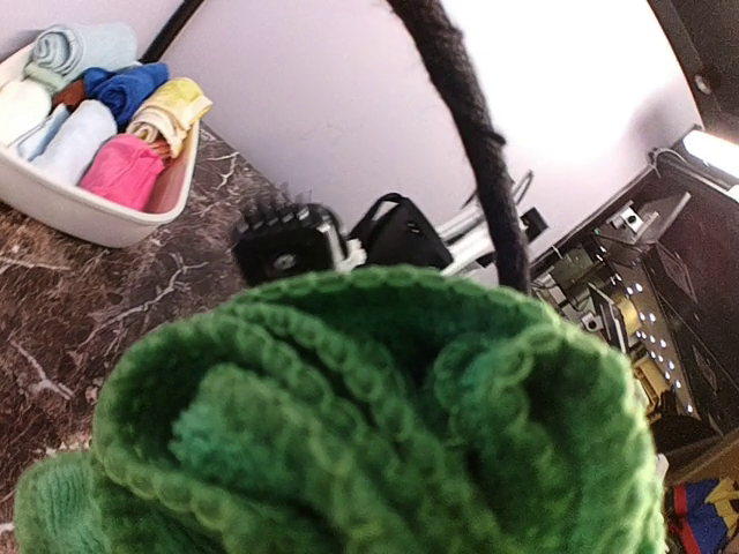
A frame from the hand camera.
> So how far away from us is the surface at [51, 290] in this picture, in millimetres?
291 mm
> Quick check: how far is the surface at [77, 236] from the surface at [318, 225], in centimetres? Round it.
35 cm
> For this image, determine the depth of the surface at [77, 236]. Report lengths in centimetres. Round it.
34 cm
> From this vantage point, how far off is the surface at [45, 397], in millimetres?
234 mm
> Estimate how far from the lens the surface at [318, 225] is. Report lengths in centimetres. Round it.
14 cm
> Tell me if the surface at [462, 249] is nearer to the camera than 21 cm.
no
